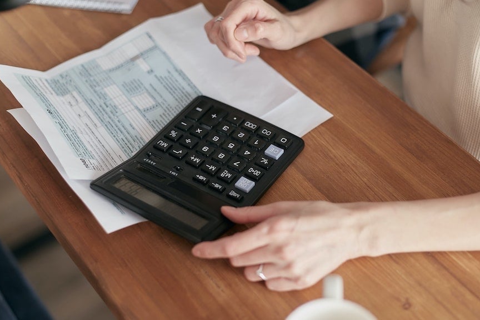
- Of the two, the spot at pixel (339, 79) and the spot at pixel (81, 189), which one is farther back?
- the spot at pixel (339, 79)
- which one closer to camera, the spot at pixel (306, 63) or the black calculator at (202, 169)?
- the black calculator at (202, 169)
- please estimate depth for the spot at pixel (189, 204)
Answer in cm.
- approximately 93.8 centimeters
